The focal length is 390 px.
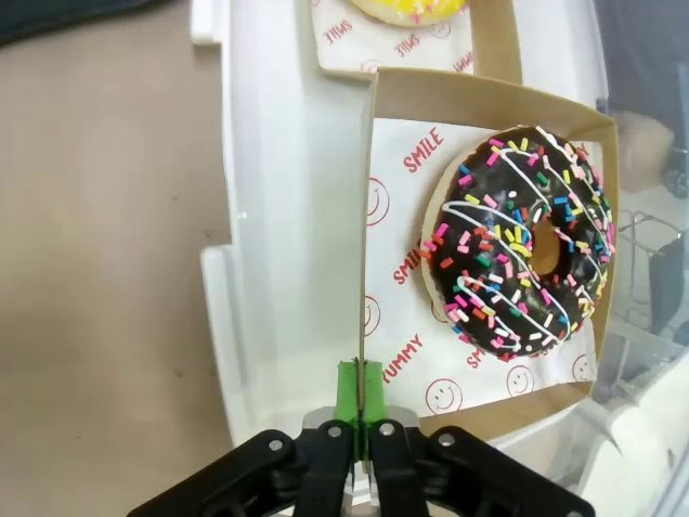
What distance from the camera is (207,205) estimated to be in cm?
19.3

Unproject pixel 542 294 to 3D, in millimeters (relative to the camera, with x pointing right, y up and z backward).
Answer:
(69, -12, -124)

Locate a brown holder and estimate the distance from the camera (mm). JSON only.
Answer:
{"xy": [485, 91], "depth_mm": 118}

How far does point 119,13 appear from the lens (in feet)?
0.509

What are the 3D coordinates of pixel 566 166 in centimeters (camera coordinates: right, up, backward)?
(7.8, 3.3, -12.0)

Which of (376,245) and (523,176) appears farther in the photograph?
(376,245)

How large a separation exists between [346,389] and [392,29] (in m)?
0.193

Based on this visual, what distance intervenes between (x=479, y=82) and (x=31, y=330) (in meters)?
0.246

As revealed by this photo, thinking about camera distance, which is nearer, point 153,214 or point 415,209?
point 415,209

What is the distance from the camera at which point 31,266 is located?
163 millimetres

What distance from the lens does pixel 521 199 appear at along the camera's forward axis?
0.117m

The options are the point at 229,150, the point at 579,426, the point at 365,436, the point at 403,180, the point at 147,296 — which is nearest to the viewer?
the point at 365,436

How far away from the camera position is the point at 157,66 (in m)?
0.170

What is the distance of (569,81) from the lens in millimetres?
257

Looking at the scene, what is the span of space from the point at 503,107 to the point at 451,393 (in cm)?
11.5

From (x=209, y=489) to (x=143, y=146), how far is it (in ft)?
0.545

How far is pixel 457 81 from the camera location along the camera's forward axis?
0.114 meters

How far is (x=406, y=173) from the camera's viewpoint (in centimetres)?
13.8
